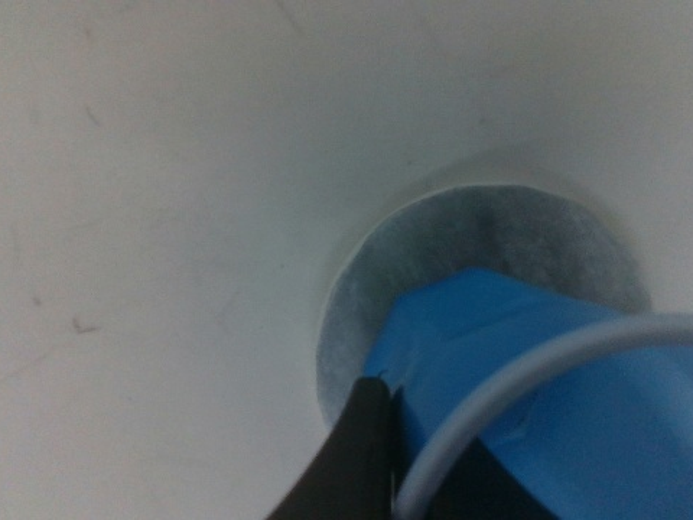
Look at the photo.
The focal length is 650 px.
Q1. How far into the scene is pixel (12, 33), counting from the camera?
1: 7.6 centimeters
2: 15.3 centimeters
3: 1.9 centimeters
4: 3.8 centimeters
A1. 2

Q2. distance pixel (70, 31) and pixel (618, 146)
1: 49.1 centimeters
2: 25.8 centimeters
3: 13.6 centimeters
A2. 3

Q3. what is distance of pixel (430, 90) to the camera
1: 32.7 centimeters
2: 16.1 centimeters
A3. 2

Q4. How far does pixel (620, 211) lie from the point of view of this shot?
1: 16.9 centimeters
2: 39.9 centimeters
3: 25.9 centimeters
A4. 1

